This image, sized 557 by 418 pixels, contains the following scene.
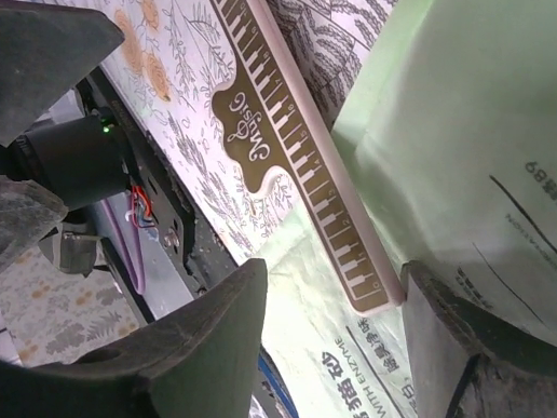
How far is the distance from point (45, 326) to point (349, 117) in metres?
2.00

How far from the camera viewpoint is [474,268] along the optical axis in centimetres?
9.9

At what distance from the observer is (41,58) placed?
0.587 ft

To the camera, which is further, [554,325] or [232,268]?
[232,268]

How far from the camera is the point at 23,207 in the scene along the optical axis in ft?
0.36

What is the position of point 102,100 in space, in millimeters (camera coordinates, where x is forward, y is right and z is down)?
(377, -134, -83)

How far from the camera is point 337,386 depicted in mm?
179

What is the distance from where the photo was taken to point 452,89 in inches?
2.97

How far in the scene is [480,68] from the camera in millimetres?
67

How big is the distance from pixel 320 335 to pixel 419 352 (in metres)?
0.07

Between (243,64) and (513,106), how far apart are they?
11.4 cm

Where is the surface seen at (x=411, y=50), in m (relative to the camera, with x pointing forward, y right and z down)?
(0.083, 0.024, -0.029)

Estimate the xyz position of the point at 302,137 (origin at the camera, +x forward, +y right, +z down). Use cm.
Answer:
(14.5, 0.8, -2.2)

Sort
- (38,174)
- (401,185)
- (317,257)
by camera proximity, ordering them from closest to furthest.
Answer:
(401,185) → (317,257) → (38,174)

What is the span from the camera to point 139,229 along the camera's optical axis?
0.47 meters

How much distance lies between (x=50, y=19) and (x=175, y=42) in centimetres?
7.7

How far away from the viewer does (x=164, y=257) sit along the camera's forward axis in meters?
0.43

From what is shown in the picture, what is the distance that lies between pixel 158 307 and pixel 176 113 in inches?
14.30

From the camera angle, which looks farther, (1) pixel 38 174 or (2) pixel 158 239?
(2) pixel 158 239

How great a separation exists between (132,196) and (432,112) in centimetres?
37.6

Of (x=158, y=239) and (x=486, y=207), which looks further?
(x=158, y=239)

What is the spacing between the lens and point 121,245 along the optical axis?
60.1 cm

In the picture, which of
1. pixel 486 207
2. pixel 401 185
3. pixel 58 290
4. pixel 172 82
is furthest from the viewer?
pixel 58 290
